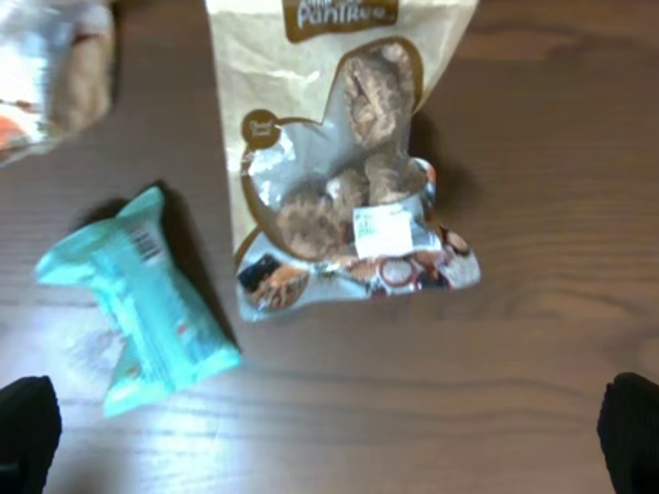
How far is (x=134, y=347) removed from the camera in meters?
0.293

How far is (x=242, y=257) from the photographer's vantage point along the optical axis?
1.046 feet

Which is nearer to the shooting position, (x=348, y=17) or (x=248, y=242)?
(x=348, y=17)

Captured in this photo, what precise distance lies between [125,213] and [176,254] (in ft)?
0.140

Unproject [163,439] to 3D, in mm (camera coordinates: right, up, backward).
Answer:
(-116, -135, -353)

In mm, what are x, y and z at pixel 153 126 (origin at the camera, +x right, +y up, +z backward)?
(-108, 73, -304)

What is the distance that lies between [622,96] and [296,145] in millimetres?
226

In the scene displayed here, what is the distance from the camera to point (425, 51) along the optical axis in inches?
10.97

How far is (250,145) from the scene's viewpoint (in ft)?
1.009

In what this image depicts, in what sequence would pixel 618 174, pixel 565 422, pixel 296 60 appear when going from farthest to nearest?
pixel 565 422 → pixel 618 174 → pixel 296 60

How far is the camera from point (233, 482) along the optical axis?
367 millimetres

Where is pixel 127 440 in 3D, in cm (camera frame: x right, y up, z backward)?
(-14.1, -13.5, -35.0)

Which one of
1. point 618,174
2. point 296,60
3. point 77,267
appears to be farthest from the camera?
point 618,174

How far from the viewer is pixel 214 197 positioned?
0.318m

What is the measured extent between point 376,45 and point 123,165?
168mm

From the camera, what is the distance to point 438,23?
0.277 metres

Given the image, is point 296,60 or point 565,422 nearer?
point 296,60

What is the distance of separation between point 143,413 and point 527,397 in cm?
28.1

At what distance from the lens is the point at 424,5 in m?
0.278

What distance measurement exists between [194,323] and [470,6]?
24.5cm

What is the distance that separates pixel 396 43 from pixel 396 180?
76mm

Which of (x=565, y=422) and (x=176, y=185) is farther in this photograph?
(x=565, y=422)

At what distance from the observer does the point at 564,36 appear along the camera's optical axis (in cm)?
32.1
